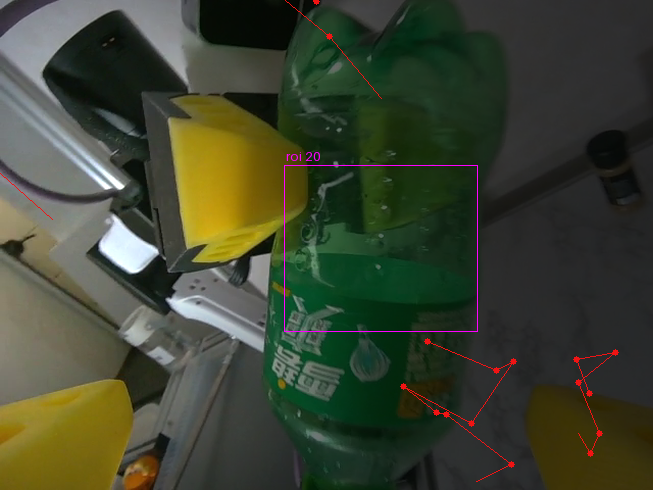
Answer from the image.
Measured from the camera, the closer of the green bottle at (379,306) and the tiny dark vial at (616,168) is the green bottle.
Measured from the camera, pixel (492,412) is 43.1 cm away.
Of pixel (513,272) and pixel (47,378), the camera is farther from pixel (47,378).
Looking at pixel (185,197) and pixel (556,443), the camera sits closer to pixel (556,443).
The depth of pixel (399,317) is 9.3 cm.
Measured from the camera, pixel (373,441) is 9.6 cm away.
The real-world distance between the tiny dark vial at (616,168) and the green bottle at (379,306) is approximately 49.8 cm.
